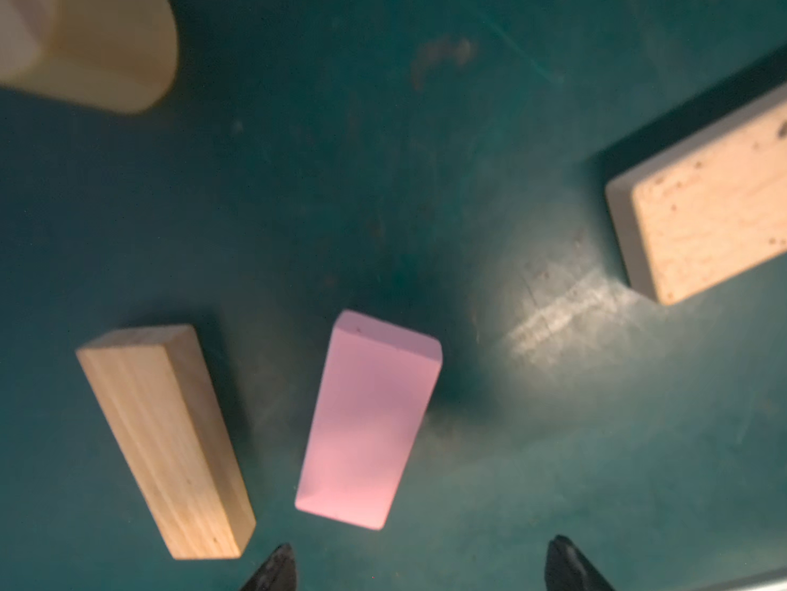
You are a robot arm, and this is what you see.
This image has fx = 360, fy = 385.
- If the image were rotated 180 degrees in its own plane, which side of the cylinder seen at (x=53, y=46) would the wider tan block seen at (x=779, y=164) be on, right or left?
- left
- Raising the minimum range of a depth filter until one of the tan bar or the cylinder seen at (x=53, y=46) is dropped, which goes first?
- the cylinder
- To push the tan bar toward the wider tan block seen at (x=779, y=164), should I put my hand on the left or right side of the tan bar, as seen from the camera?
- left
- After a pan to centre the tan bar that goes twice as far as needed, on which side of centre does the tan bar end up, right or left?
- right
- To bring the camera into contact with one of the cylinder seen at (x=53, y=46) or the tan bar, which needs less travel?
- the cylinder
- For the cylinder seen at (x=53, y=46) to switch to the other side of the gripper, must it move right or left in the camera's view?
- right
